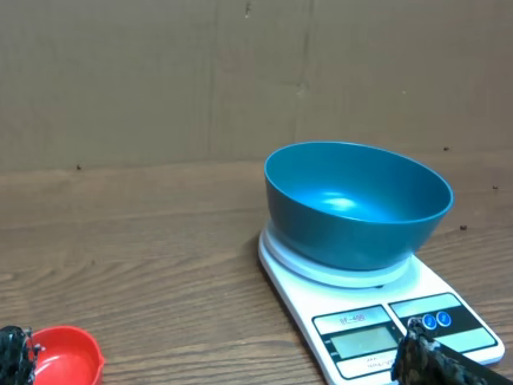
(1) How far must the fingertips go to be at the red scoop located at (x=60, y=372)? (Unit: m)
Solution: About 0.219 meters from the red scoop located at (x=60, y=372).
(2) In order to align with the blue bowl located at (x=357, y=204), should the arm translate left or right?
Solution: The blue bowl located at (x=357, y=204)? right.
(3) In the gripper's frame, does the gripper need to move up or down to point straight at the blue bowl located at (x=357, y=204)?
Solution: To aim directly at the blue bowl located at (x=357, y=204), the end effector must shift, in its own frame, down.
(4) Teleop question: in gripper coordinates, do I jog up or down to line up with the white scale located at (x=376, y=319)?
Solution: To aim directly at the white scale located at (x=376, y=319), the end effector must shift, in its own frame, down.
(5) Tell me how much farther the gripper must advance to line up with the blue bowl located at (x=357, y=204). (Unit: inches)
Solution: About 12.3 inches along the axis.
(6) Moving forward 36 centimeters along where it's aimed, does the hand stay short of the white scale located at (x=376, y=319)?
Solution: no
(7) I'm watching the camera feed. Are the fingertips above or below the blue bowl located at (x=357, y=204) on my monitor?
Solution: The fingertips appear below the blue bowl located at (x=357, y=204) in the photo.
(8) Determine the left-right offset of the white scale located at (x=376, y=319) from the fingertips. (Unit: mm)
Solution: Approximately 129 millimeters to the right.
